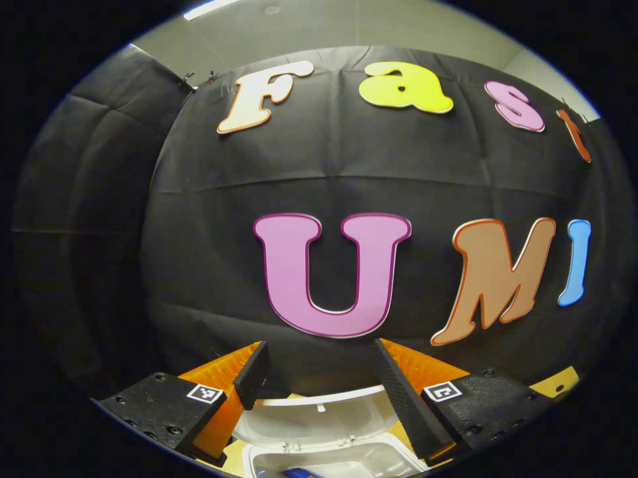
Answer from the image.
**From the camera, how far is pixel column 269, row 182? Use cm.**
Roughly 42.8 cm.

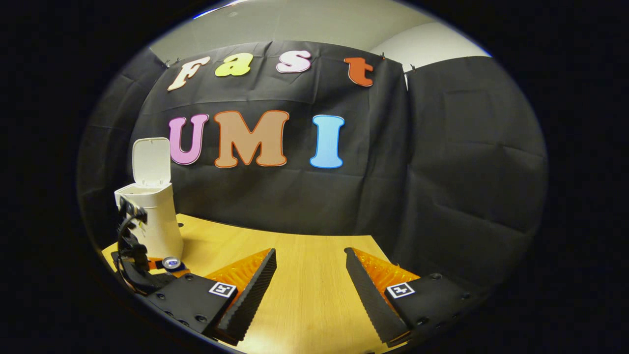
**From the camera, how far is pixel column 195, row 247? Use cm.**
Roughly 45.2 cm.

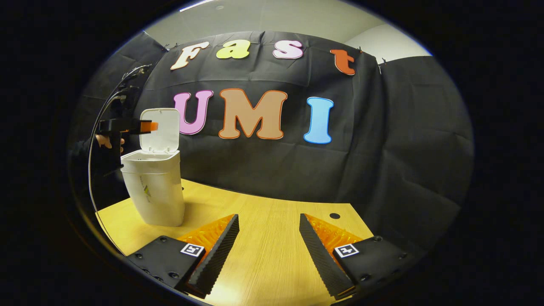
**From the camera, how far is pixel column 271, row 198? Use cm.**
Roughly 68.8 cm.

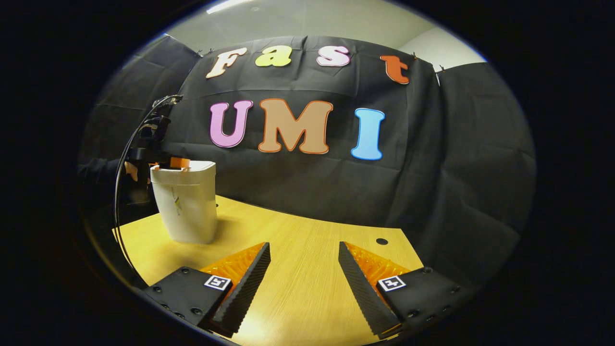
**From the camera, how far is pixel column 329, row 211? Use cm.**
Roughly 76.3 cm.

